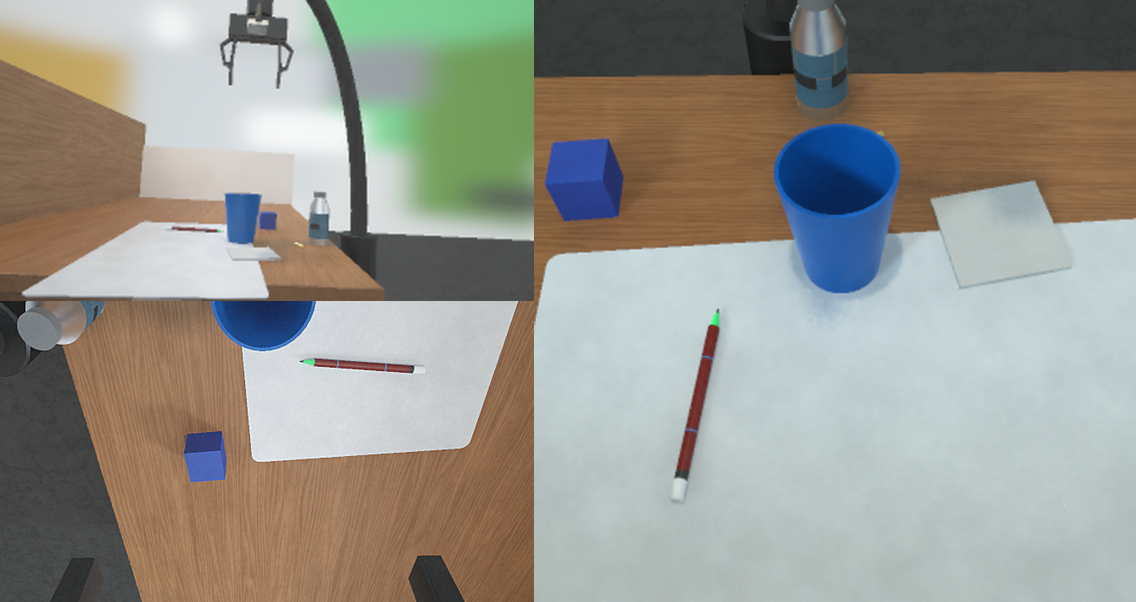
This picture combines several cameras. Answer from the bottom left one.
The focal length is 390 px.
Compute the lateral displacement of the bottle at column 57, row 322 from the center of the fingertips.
160 mm to the left.

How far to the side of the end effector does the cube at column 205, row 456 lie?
61 mm to the left.

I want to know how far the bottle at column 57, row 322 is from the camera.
319 mm.

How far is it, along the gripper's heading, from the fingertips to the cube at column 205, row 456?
315 mm.

